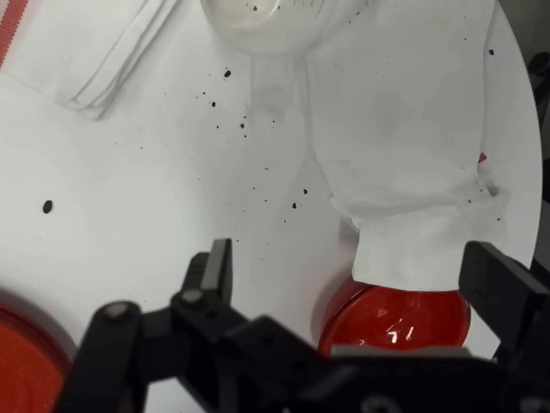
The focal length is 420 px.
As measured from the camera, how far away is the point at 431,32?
321mm

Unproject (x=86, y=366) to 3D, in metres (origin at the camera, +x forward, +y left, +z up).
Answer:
(0.088, 0.040, -0.034)

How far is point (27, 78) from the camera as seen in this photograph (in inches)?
11.29

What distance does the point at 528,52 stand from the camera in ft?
3.97

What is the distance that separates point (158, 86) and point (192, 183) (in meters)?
0.08

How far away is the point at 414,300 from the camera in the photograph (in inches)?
17.89

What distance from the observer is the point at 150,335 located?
0.11 metres

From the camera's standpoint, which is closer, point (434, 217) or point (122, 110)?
point (122, 110)

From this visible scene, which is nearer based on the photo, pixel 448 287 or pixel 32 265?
pixel 32 265

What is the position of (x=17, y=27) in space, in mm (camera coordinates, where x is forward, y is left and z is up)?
(273, 169, 117)

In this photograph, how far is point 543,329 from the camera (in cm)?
9.7

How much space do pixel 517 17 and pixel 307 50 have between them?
3.654 ft

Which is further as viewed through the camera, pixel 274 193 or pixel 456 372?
pixel 274 193

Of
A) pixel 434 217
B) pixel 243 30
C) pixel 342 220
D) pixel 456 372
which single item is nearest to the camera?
pixel 456 372

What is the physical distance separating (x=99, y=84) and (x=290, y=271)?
24.3cm

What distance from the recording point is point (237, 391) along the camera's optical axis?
0.10 m

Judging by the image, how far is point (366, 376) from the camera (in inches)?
3.20

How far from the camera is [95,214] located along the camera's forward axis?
348mm

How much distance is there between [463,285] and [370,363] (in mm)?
87

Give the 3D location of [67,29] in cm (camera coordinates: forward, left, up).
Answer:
(27.8, 13.8, 11.8)

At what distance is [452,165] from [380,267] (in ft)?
0.37

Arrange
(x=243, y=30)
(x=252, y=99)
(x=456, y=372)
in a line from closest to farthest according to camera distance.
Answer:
1. (x=456, y=372)
2. (x=243, y=30)
3. (x=252, y=99)

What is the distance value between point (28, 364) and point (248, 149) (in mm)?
270
